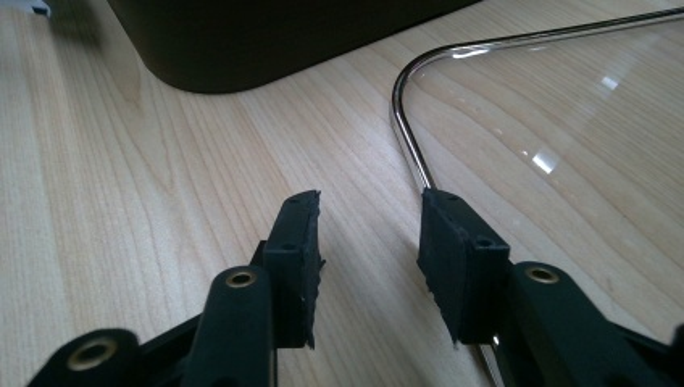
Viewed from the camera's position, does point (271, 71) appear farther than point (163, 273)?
Yes

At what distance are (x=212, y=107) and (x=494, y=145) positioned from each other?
0.115 metres

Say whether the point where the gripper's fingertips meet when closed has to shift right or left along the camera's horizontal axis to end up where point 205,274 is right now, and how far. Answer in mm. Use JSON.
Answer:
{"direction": "left", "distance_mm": 51}

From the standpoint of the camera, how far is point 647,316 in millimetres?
99

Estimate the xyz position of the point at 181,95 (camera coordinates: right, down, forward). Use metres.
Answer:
(-0.069, -0.042, 0.151)

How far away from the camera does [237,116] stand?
0.144 meters

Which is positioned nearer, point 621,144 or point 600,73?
point 621,144

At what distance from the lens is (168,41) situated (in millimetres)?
129

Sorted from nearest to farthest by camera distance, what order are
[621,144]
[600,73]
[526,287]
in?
[526,287]
[621,144]
[600,73]

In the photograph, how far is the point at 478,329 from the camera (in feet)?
0.228

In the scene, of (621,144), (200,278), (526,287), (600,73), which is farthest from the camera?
(600,73)

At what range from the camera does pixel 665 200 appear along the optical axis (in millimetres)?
118

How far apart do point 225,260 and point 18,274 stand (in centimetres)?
6.5

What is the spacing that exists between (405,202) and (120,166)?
107mm

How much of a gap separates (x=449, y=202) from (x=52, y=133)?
157 mm

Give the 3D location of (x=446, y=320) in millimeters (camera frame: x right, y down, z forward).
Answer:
(23, 27, 75)

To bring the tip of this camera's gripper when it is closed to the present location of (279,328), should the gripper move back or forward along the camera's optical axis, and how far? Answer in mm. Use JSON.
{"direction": "back", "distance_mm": 45}

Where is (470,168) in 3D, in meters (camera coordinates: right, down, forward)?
(0.047, -0.009, 0.127)

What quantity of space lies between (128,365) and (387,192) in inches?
3.58

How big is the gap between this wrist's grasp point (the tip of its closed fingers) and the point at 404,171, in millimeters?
25

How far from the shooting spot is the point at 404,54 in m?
0.163

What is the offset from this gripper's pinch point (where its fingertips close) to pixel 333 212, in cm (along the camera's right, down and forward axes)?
(-1.2, 0.0, 0.7)

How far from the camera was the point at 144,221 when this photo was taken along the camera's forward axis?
0.119 m

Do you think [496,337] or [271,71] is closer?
[496,337]

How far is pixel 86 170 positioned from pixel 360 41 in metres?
0.125

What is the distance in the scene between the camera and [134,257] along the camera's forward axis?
112 millimetres

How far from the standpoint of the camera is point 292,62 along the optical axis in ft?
0.495
